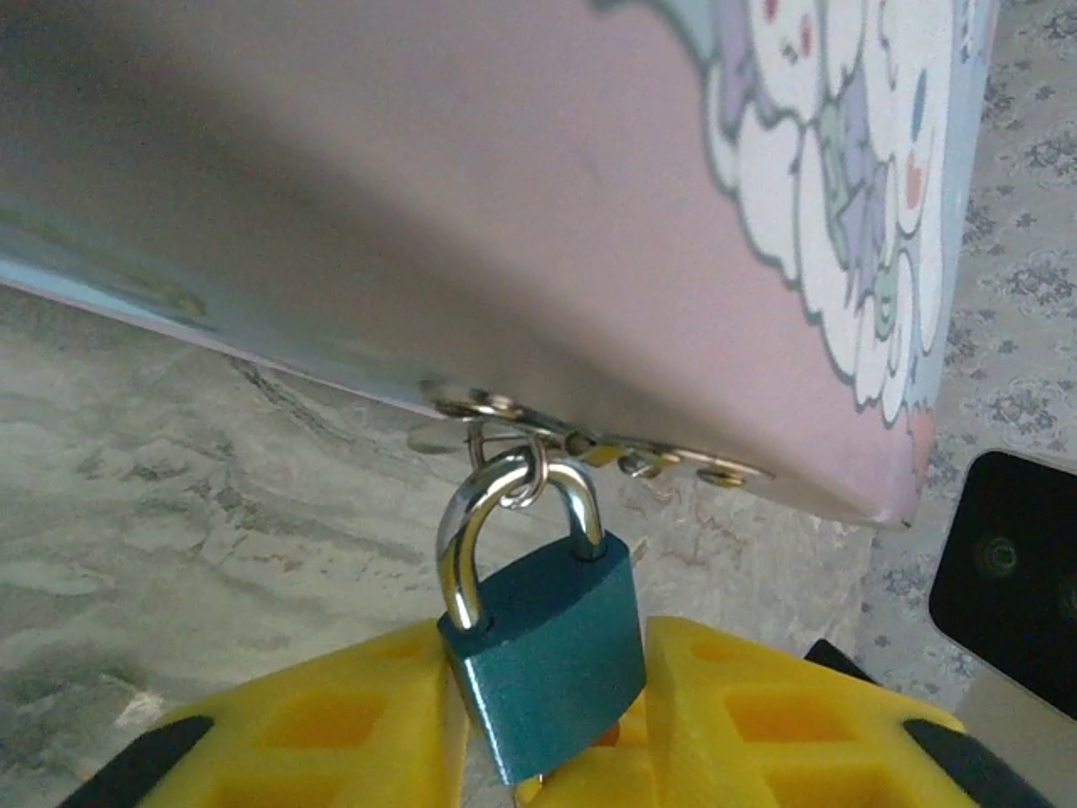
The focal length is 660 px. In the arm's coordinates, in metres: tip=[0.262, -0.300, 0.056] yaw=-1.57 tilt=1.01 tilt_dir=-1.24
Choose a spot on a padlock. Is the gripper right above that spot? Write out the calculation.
Padlock: at (544, 647)
Where the gripper would land: (360, 583)
Offset right in the picture ≈ -0.014 m, ignoring height (the point only appears right of the landing spot because of the viewpoint)
Offset up in the picture ≈ 0.010 m, ignoring height (the point only appears below the landing spot because of the viewpoint)
Picture right, in the arm's axes = (cos(yaw), sin(yaw)) = (cos(-1.57), sin(-1.57)) = (0.001, -1.000)
Picture up, in the arm's axes = (-sin(yaw), cos(yaw)) = (1.000, 0.001)
Move = offset right · picture right + offset up · picture up = -0.014 · (0.001, -1.000) + 0.010 · (1.000, 0.001) = (0.010, 0.014) m
Target = tip + move = (0.262, -0.300) + (0.010, 0.014) = (0.272, -0.286) m
Distance to move = √(0.010² + 0.014²) = 0.017 m
Lined up (within 0.02 m)? 0.017 < 0.02, so yes
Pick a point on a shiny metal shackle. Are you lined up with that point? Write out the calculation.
Shiny metal shackle: at (510, 470)
Where the gripper would land: (360, 583)
Offset right in the picture ≈ -0.012 m, ignoring height (the point only appears right of the landing spot because of the viewpoint)
Offset up in the picture ≈ 0.029 m
Picture right, in the arm's axes = (cos(yaw), sin(yaw)) = (cos(-1.57), sin(-1.57)) = (0.001, -1.000)
Picture up, in the arm's axes = (-sin(yaw), cos(yaw)) = (1.000, 0.001)
Move = offset right · picture right + offset up · picture up = -0.012 · (0.001, -1.000) + 0.029 · (1.000, 0.001) = (0.029, 0.012) m
Target = tip + move = (0.262, -0.300) + (0.029, 0.012) = (0.291, -0.288) m
Distance to move = √(0.029² + 0.012²) = 0.031 m
Lined up (within 0.02 m)? 0.031 ≥ 0.02, so no
